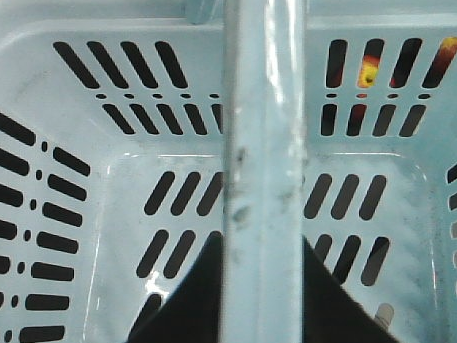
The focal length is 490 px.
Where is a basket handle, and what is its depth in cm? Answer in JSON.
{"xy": [265, 126], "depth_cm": 8.7}
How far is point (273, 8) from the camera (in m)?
0.090
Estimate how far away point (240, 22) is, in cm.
9.0
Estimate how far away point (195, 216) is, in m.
0.332
